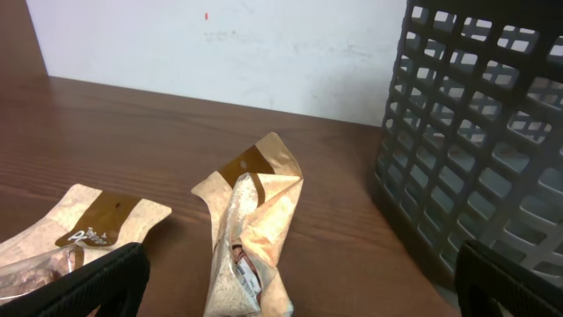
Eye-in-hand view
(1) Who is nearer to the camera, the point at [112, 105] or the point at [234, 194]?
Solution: point at [234, 194]
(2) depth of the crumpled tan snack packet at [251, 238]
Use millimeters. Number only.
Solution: 250
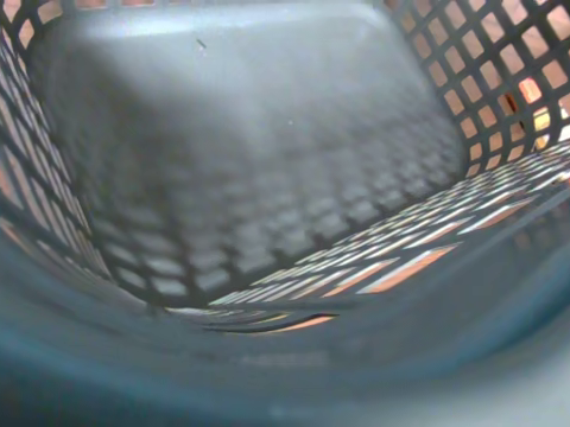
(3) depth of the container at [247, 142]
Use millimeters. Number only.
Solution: 315
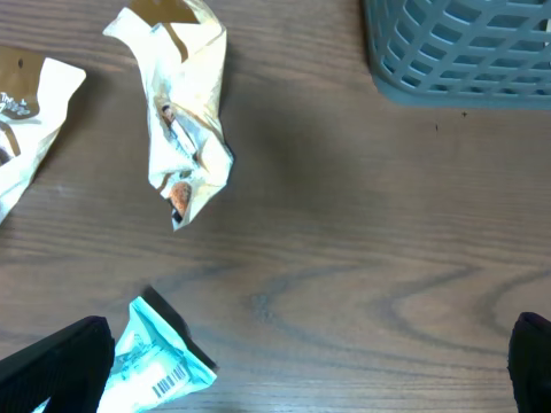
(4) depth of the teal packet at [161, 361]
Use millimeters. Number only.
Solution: 266
